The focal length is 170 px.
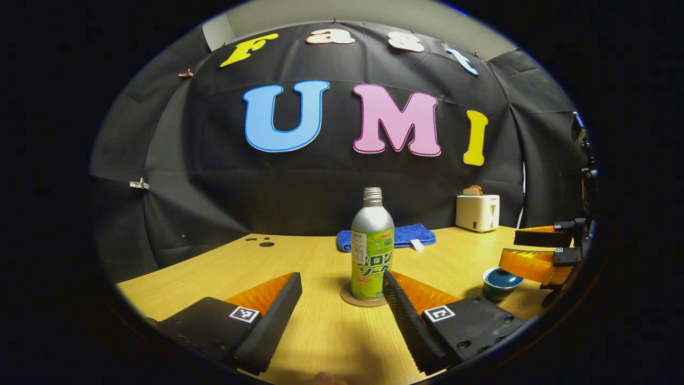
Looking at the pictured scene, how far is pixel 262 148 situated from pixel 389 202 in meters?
0.53

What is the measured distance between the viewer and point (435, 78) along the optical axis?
0.52 meters

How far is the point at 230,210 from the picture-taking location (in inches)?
23.52

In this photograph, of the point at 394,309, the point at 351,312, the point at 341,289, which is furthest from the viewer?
the point at 341,289

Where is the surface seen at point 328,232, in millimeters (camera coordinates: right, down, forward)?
(-49, 169, 662)

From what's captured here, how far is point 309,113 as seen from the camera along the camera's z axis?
53.0 cm

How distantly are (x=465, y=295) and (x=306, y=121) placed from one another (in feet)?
2.27

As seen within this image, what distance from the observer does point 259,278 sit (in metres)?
0.31

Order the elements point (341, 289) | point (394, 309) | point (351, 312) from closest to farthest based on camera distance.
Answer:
point (394, 309) → point (351, 312) → point (341, 289)

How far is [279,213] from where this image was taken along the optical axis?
24.72 inches

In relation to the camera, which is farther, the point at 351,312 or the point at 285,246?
the point at 285,246

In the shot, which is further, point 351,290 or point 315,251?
point 315,251

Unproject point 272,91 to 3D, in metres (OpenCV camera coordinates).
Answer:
(-0.258, -0.444, 0.495)

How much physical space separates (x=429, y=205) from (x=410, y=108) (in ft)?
1.52

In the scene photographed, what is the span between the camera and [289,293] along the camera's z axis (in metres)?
0.11

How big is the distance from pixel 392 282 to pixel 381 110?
0.62m

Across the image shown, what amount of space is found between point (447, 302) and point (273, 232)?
677mm

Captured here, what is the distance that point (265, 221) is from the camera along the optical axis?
632mm

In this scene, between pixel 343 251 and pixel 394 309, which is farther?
pixel 343 251

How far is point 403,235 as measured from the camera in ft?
1.92

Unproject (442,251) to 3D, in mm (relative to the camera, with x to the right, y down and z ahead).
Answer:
(309, 197, 432)

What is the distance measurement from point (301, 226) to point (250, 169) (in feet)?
1.05

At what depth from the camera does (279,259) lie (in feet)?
1.43
